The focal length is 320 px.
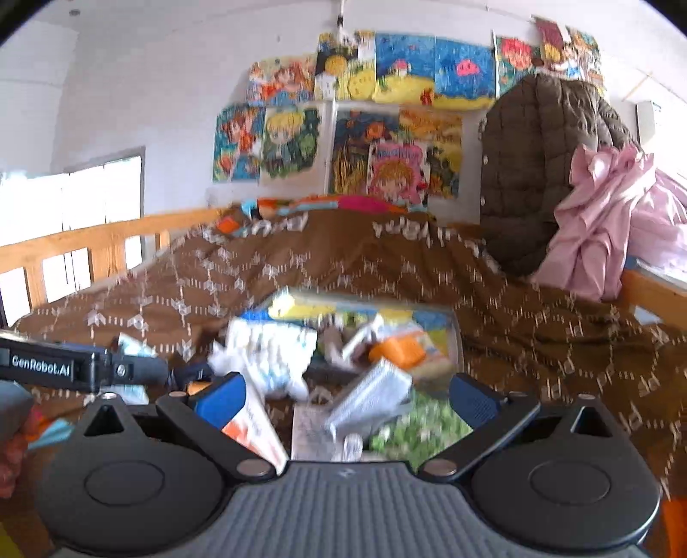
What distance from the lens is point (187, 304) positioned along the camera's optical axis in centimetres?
52.2

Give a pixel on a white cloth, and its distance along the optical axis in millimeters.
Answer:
[271,348], 397 millimeters

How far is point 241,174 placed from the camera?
1.28 meters

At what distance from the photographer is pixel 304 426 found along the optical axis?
1.018ft

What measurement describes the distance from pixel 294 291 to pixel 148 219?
0.47 meters

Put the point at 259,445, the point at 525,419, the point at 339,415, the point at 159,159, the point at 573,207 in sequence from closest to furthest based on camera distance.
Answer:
the point at 525,419 < the point at 259,445 < the point at 339,415 < the point at 573,207 < the point at 159,159

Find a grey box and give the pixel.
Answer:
(453, 344)

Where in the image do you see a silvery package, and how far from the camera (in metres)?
(369,399), 0.283 metres

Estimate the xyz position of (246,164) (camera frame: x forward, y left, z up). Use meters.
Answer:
(1.264, 0.446, 0.591)

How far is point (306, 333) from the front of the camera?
43.3 cm

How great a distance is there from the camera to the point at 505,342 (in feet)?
1.53

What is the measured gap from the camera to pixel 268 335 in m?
0.42

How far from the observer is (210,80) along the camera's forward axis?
3.834 ft

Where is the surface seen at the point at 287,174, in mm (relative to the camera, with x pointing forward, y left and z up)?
(1250, 251, 522)

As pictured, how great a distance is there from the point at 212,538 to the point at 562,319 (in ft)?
1.74

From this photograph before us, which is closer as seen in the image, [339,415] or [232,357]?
[339,415]

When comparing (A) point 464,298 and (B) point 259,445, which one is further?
(A) point 464,298

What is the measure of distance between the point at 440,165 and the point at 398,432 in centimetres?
113.0

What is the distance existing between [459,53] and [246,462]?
149.7 cm

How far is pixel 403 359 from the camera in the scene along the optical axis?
0.40 meters
